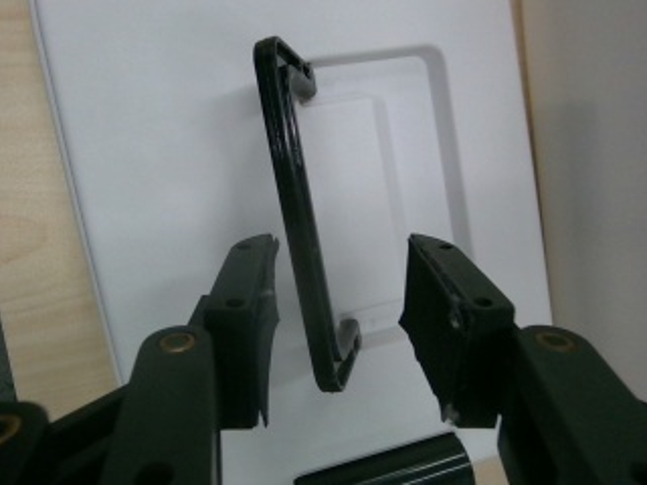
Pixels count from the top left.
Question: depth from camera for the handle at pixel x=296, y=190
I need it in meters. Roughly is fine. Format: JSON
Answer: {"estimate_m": 0.12}

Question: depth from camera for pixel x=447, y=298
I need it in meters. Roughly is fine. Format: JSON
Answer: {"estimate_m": 0.08}

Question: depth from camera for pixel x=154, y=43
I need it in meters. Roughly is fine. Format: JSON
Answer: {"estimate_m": 0.15}

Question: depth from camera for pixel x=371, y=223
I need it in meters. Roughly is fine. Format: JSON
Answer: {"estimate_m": 0.17}

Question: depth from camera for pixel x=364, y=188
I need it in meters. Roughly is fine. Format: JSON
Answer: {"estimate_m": 0.17}

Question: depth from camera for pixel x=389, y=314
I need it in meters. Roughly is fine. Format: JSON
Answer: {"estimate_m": 0.18}

